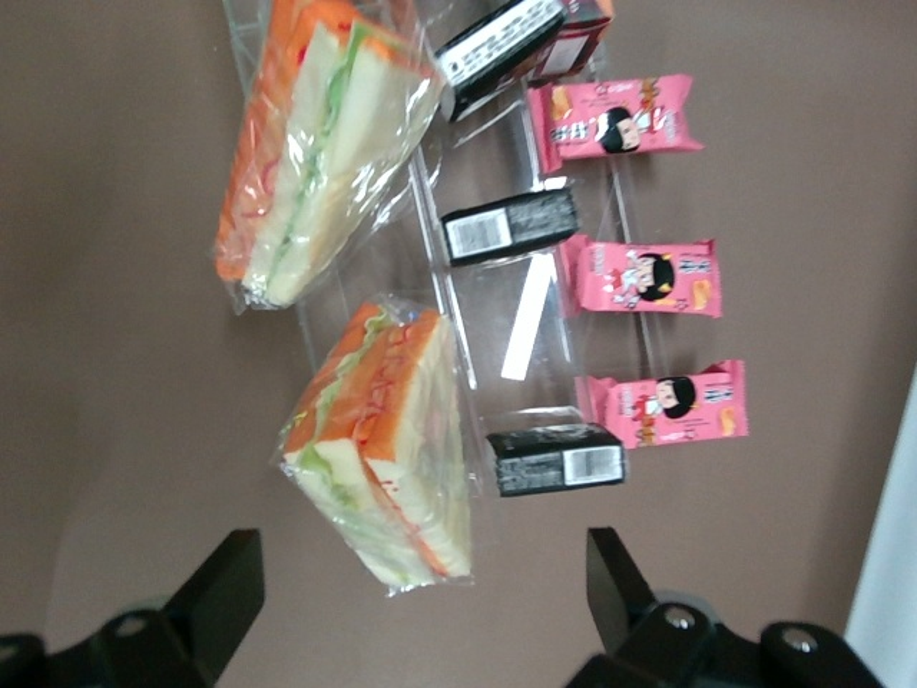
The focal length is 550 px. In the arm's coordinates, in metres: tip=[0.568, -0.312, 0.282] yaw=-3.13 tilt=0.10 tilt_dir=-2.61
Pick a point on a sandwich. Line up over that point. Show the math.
Sandwich: pixel (389, 459)
Spot straight below the gripper: (427, 478)
Error right in the picture ≈ -0.012 m
Error up in the picture ≈ 0.014 m
Picture right, in the arm's axes = (cos(yaw), sin(yaw)) = (cos(-3.13), sin(-3.13)) = (-1.000, -0.012)
Picture up, in the arm's axes = (-sin(yaw), cos(yaw)) = (0.012, -1.000)
Move = error right * picture right + error up * picture up = -0.012 * (-1.000, -0.012) + 0.014 * (0.012, -1.000) = (0.012, -0.014) m
New position = tip + move = (0.568, -0.312) + (0.012, -0.014) = (0.580, -0.326) m
Distance to move = sqrt(0.012^2 + (-0.014)^2) = 0.018 m
Lined up to begin with (within 0.02 m)? 0.018 < 0.02, so yes
